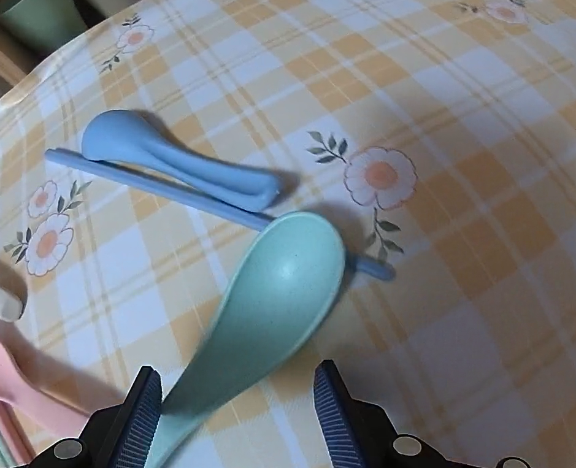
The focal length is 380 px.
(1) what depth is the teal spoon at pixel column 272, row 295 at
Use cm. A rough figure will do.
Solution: Around 14 cm.
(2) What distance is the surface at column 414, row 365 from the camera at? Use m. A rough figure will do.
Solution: Around 0.12 m.
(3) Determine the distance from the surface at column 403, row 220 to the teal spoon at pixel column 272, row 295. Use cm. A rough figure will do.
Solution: Around 6 cm.
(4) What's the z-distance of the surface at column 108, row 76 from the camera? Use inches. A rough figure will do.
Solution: Around 10 in.
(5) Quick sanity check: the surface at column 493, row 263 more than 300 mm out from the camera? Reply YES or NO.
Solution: NO.
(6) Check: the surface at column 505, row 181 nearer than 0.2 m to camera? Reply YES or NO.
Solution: YES.
